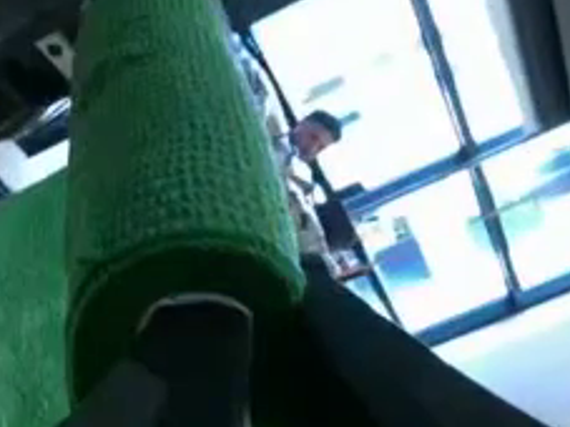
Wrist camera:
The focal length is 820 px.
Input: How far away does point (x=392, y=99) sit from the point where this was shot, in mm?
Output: 4054 millimeters
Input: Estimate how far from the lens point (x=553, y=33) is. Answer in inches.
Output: 155 inches
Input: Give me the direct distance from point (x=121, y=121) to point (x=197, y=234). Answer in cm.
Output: 3 centimeters
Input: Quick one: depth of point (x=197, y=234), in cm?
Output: 9 centimeters
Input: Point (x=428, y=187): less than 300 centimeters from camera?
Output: nope
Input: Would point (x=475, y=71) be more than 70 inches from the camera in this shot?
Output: yep
